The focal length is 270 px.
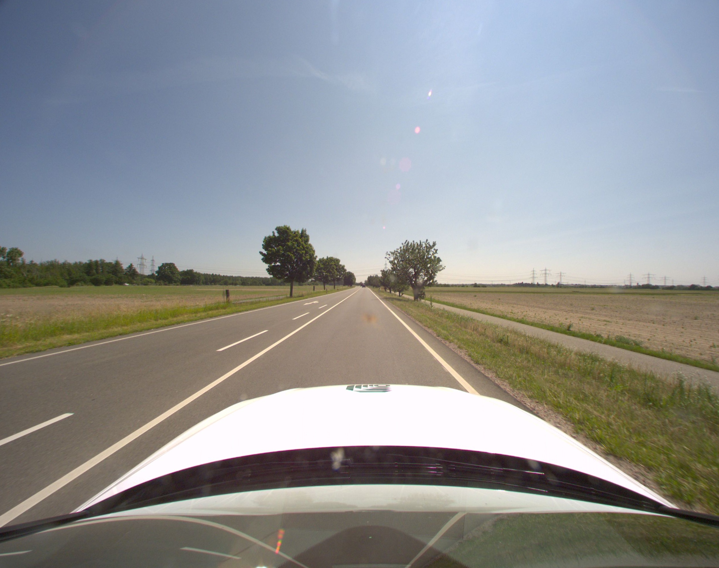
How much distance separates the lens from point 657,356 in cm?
1015

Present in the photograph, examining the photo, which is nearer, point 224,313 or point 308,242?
point 224,313

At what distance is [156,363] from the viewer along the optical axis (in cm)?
548

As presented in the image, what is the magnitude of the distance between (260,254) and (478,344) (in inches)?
1317

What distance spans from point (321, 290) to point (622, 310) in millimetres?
41890

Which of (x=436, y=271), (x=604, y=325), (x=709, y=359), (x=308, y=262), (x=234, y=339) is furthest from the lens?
(x=308, y=262)

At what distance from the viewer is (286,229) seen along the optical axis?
116 ft

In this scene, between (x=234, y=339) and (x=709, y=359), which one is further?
(x=709, y=359)

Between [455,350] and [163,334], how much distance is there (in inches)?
358

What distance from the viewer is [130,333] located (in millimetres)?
9109

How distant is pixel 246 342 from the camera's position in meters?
7.33

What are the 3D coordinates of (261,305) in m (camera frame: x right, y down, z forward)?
(-7.93, 1.78, 20.63)

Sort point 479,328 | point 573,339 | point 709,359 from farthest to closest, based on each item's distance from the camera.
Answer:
point 573,339 → point 709,359 → point 479,328

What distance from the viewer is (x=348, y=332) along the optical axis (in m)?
8.67

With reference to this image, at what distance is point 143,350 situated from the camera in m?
6.57

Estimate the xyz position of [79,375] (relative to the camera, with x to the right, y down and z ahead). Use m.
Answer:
(-5.04, 1.63, 4.75)

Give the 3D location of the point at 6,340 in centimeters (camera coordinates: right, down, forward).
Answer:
(-964, 156, 724)

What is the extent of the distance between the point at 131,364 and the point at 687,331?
84.0 feet

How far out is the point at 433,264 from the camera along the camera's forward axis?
28522mm

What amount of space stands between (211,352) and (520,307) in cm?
3516

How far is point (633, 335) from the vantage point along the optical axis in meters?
14.6

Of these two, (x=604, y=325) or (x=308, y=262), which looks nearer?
(x=604, y=325)

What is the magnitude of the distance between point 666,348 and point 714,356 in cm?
140
